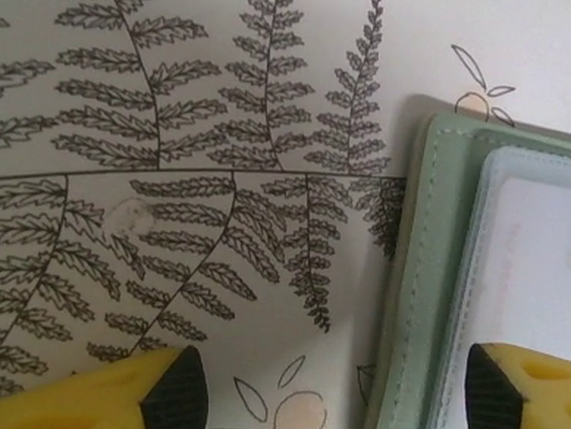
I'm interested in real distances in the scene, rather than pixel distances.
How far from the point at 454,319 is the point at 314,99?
50 mm

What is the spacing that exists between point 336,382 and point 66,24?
7.7 centimetres

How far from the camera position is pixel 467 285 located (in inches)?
4.31

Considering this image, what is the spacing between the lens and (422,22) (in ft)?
0.339

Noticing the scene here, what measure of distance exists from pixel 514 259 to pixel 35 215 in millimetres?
86

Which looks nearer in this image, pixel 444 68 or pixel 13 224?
pixel 13 224

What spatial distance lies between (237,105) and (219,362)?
4.3cm

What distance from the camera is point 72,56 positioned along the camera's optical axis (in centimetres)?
8.3

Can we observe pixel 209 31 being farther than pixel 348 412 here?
No

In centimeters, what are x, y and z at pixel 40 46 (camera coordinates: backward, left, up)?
(-8.1, 3.5, 2.4)

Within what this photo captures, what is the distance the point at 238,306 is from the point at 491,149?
0.183ft

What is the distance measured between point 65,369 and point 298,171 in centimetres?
4.8

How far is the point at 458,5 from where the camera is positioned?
10.6cm

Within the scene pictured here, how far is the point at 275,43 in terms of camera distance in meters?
0.093

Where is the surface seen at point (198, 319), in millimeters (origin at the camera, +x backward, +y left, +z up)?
(-97, 14, -17)

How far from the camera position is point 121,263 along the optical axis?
0.298ft

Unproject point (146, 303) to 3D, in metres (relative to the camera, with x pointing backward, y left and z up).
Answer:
(-0.093, 0.022, -0.014)

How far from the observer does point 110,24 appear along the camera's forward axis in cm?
8.4

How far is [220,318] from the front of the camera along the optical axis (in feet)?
0.324

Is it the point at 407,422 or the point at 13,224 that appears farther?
the point at 407,422

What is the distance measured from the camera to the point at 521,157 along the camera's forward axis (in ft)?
0.352
